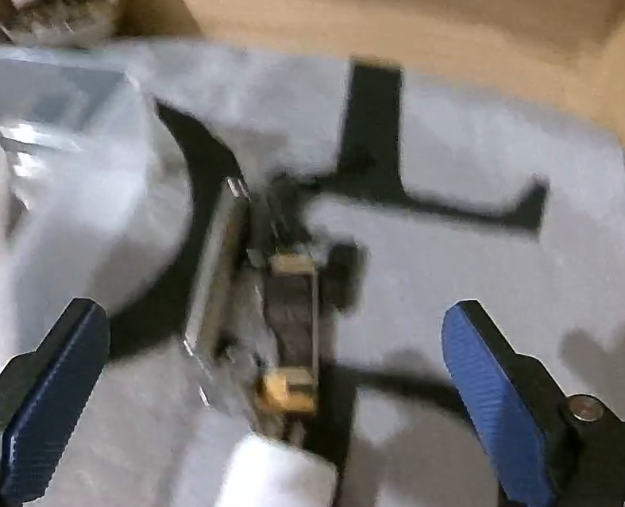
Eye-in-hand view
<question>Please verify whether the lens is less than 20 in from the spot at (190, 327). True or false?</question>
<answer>true</answer>
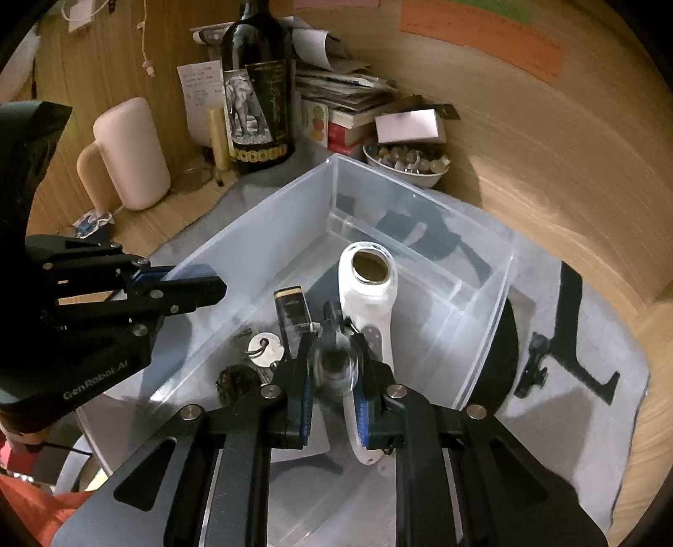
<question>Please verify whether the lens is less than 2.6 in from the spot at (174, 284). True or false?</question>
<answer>false</answer>
